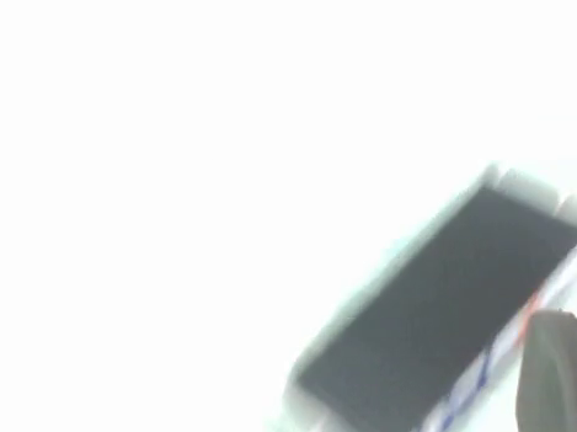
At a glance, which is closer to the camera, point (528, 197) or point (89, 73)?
point (528, 197)

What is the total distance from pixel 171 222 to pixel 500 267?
0.219 meters

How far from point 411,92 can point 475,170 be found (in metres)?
0.084

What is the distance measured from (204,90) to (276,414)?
0.272 m

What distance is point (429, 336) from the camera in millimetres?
348

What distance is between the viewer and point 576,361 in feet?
0.301

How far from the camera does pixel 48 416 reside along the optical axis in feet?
1.376

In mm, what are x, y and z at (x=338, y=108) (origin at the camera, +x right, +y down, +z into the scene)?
(35, -74, 509)

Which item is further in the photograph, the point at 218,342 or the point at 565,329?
the point at 218,342

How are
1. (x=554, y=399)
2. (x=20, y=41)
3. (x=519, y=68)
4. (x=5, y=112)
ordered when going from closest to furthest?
1. (x=554, y=399)
2. (x=519, y=68)
3. (x=5, y=112)
4. (x=20, y=41)

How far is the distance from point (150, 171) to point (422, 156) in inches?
7.47

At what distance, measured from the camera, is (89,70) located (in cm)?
61.9

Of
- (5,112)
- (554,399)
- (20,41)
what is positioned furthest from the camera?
(20,41)

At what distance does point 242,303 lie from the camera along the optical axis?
430 mm

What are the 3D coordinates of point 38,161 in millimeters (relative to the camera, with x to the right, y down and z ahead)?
(-187, -41, 562)

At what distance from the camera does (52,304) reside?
46.9cm

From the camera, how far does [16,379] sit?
1.447ft

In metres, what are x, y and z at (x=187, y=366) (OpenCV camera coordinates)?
(-0.056, 0.083, 0.414)

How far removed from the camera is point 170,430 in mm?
394

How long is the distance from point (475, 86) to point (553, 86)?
4.8 centimetres

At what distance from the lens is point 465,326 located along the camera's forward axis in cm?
34.6

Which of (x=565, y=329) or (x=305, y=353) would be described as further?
(x=305, y=353)

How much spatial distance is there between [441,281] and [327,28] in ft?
0.895
